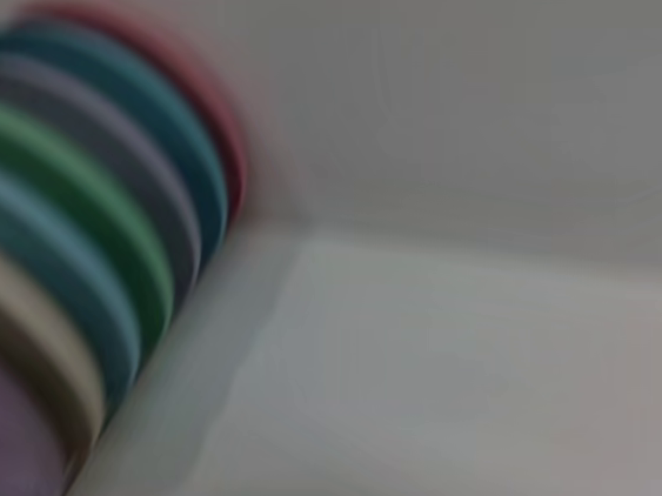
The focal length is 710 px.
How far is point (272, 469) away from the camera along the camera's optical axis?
1.294 ft

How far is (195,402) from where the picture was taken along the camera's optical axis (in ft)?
1.413

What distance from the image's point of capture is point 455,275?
464 mm

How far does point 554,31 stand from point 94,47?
0.770 ft

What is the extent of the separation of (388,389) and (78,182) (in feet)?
0.677

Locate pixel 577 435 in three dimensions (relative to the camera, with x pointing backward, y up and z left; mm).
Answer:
(-373, -97, -128)

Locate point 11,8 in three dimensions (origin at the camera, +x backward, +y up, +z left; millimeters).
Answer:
(-408, 137, 182)

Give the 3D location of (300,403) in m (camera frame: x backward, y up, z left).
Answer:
(-0.419, -0.091, 0.018)

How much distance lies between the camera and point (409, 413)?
0.405 meters

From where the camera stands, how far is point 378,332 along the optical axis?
0.448 metres

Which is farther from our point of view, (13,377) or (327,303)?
(327,303)

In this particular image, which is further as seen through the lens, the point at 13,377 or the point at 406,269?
the point at 406,269

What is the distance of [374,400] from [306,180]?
14.1cm

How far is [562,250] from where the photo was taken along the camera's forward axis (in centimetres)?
43.2

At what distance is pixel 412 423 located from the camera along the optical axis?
1.311ft

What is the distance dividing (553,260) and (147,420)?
26.3 cm

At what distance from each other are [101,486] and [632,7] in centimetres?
36.3

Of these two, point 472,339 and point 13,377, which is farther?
point 472,339

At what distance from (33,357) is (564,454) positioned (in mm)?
262

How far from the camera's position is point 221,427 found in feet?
1.371

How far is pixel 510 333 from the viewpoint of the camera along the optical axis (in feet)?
1.403
